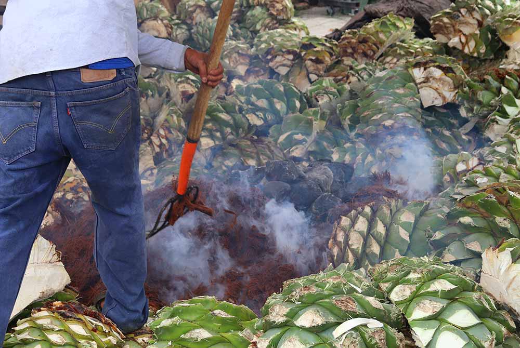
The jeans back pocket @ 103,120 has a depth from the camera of 2.06 m.
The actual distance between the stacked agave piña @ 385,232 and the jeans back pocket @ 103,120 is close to 1.03 m.
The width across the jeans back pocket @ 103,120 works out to 0.15 m.
